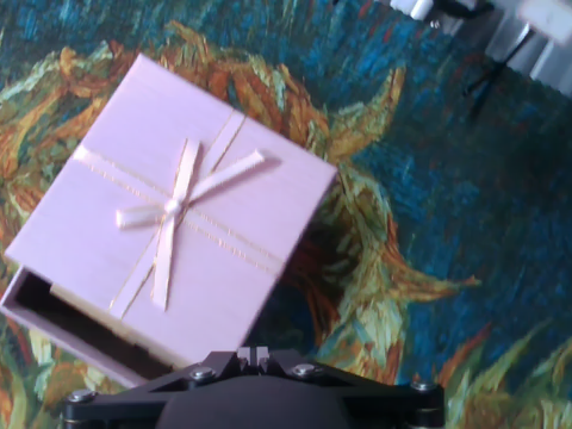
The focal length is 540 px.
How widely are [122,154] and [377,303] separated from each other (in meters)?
0.219

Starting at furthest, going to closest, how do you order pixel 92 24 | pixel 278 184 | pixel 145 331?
pixel 92 24, pixel 278 184, pixel 145 331

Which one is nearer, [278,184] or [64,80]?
[278,184]

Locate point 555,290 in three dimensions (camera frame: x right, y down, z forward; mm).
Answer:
(202, 57, 416)

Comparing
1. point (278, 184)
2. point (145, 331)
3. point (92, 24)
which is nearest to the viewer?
point (145, 331)

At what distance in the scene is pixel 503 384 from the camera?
1.384 ft

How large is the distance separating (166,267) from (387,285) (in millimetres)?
178

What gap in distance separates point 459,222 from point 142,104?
24.5 centimetres

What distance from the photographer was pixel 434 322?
417mm

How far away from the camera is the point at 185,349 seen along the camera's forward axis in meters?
0.320

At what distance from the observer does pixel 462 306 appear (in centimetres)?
41.7

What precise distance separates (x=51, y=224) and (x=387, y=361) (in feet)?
0.864

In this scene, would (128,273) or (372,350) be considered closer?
(128,273)

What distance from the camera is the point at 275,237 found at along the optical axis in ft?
1.096

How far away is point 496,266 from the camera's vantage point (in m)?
0.414

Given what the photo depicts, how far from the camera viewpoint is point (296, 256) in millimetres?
412

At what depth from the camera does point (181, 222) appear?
0.326m

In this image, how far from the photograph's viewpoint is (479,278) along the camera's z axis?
41.5 cm

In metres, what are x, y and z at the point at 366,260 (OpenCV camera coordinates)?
(0.061, 0.035, 0.413)

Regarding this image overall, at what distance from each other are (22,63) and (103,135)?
128mm

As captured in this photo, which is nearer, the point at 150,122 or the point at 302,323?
the point at 150,122

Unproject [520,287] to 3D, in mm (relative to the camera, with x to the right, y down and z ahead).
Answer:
(176, 55, 416)

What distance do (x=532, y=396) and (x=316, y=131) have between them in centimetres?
26.1
